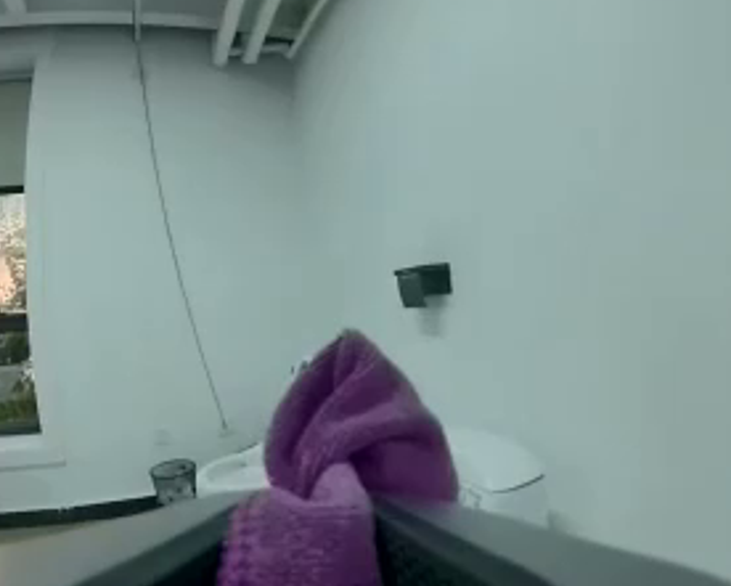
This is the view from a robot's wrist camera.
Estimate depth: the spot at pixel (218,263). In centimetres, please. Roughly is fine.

Looking through the camera, the spot at pixel (218,263) is about 207 cm away.

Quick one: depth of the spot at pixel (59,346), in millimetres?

The range from the camera to the spot at pixel (59,346) is 1649 mm.

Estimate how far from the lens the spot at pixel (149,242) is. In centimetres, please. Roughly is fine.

Along the camera's viewing axis, the spot at pixel (149,242) is 191 cm out.

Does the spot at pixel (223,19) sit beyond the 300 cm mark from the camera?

no

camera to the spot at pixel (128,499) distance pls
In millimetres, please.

Along the camera's viewing axis, the spot at pixel (128,499) is 1725 mm out.

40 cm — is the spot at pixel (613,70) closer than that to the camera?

no

